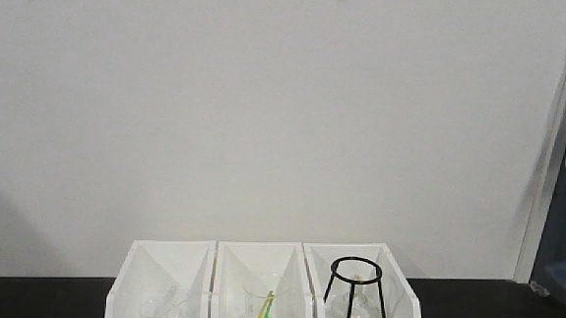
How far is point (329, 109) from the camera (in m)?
0.86
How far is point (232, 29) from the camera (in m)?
0.80
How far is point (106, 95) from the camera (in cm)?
85.5
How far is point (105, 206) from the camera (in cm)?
93.7
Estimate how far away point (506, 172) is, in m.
0.91
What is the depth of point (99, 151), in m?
0.89
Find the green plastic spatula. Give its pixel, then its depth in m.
(267, 317), 0.837 m
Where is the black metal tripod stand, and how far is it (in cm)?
(334, 275), 90.2 cm
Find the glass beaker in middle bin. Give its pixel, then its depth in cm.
(264, 316), 81.9 cm
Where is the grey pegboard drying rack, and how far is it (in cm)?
(546, 274), 92.5 cm
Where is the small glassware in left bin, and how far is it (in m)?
(163, 317), 0.828 m
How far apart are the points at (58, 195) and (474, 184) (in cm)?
80.0
